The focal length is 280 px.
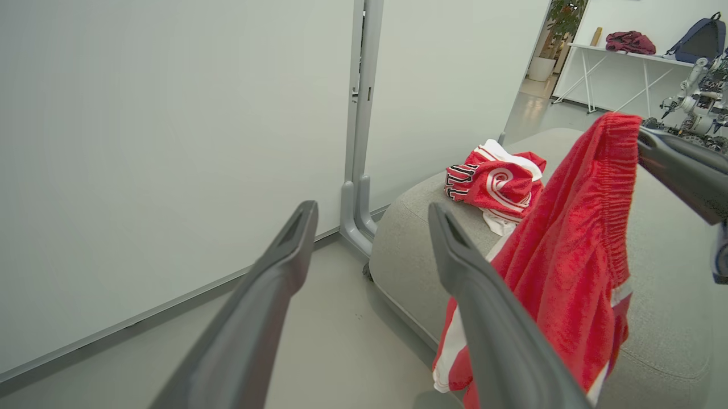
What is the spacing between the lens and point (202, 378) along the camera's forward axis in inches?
2.00

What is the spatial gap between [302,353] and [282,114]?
525 millimetres

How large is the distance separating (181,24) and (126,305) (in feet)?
1.778

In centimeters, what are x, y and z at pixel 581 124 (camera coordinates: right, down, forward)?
(230.3, -75.7, 288.2)

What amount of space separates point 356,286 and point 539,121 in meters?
2.979

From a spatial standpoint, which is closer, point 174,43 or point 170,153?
point 174,43

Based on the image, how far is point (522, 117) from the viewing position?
292.4 cm

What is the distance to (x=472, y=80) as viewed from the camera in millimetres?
1019

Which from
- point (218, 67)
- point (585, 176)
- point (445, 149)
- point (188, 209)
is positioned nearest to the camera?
point (585, 176)

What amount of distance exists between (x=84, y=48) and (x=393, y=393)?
2.541 ft

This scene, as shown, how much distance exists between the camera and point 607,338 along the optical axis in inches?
6.69

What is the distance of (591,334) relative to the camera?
0.172 meters

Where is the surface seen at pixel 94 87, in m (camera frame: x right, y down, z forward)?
(-0.384, -0.154, 0.373)

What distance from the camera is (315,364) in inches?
23.16

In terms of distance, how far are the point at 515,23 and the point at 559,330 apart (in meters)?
1.225

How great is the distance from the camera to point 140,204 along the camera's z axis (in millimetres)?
480

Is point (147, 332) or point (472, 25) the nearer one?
point (147, 332)

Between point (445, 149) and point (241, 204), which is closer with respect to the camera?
point (241, 204)

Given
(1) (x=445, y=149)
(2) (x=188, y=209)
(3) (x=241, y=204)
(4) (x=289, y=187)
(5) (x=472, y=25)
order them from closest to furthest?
1. (2) (x=188, y=209)
2. (3) (x=241, y=204)
3. (4) (x=289, y=187)
4. (5) (x=472, y=25)
5. (1) (x=445, y=149)

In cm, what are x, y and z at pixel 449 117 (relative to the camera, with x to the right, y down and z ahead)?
(31.6, -29.0, 102.9)

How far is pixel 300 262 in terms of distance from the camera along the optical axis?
83 mm

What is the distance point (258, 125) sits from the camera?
564 mm

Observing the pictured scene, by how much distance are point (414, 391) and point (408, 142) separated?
0.690 metres
